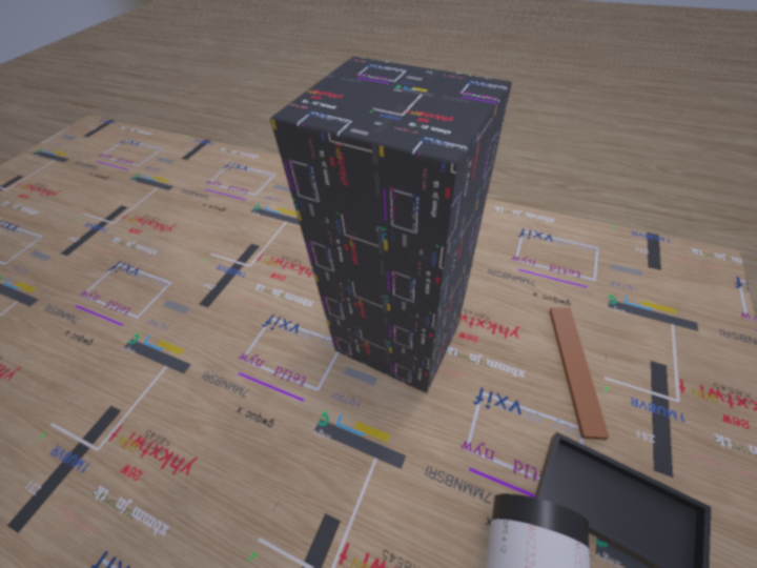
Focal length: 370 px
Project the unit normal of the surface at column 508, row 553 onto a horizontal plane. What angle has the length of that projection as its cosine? 43 degrees
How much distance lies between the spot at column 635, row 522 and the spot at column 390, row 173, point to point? 29.1 centimeters
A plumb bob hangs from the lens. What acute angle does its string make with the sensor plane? 51 degrees
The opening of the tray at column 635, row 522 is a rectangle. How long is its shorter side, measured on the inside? 4.6 centimeters
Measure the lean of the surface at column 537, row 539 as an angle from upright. 75 degrees
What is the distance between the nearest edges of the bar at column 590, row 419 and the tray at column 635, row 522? 1.0 centimeters
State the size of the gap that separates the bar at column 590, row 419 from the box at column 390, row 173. 9.0 centimeters
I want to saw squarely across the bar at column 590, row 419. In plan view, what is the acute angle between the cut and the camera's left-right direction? 8 degrees
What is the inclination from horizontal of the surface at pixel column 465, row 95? 0 degrees
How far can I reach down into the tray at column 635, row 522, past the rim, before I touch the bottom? 1.0 centimeters
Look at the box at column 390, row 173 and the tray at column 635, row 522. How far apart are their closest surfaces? 10.3 centimeters
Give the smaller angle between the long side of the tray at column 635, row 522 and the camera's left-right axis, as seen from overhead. 30 degrees
